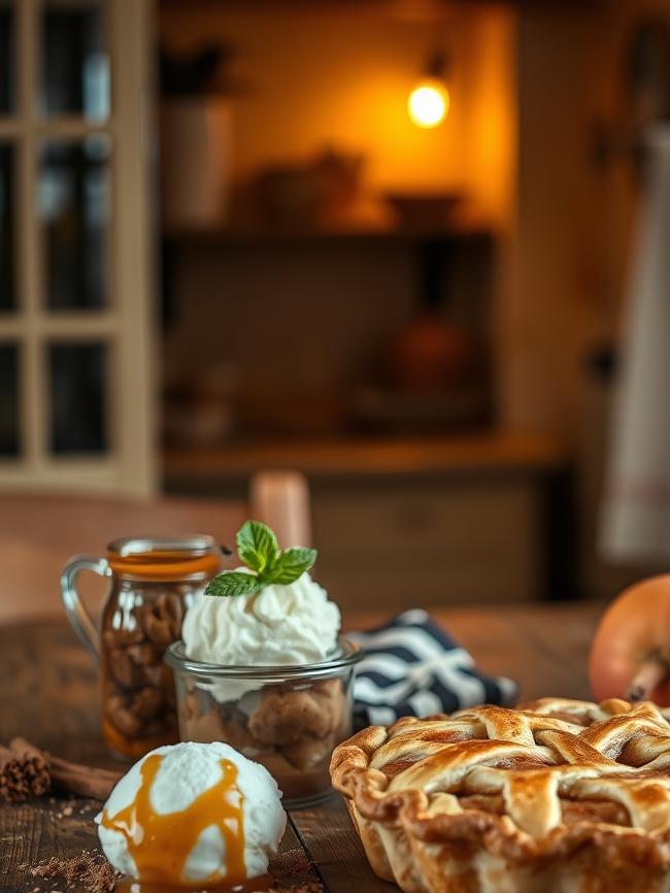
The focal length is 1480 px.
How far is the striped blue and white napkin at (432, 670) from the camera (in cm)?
112.3
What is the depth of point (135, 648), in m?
0.976
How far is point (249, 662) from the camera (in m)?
0.862
